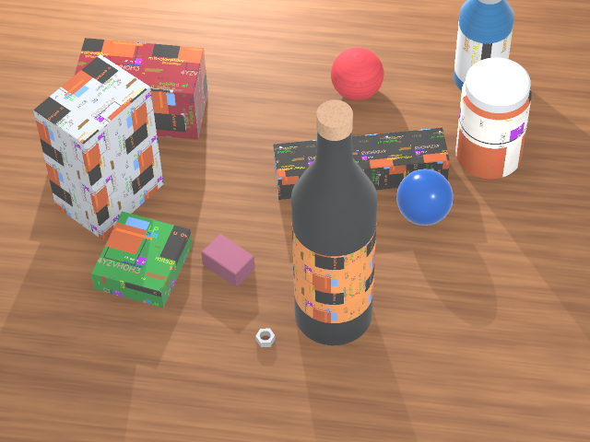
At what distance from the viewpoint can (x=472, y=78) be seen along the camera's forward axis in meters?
1.562

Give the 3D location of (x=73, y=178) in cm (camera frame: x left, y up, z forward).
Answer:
(21.7, 4.2, 154.7)

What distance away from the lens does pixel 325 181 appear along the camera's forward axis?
1.349 metres

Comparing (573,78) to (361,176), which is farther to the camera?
(573,78)

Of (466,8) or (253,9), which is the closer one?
(466,8)

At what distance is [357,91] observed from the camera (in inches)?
65.77

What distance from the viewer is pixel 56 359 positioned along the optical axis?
4.984 ft

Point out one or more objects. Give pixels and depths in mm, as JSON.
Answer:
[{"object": "bottle", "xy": [334, 235], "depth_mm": 1376}, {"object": "box", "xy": [142, 259], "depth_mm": 1552}]

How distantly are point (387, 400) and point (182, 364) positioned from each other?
0.654 feet

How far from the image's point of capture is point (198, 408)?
1.485m

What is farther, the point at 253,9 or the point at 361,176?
the point at 253,9

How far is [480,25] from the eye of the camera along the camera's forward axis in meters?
1.624

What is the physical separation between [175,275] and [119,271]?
5.7 cm

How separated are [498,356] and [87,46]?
537 millimetres

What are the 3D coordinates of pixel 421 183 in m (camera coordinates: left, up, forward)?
(-0.125, 0.037, 1.567)

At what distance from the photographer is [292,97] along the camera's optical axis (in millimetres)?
1710

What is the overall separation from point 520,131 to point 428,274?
0.564 ft

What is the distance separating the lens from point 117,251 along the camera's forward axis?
155.8 cm
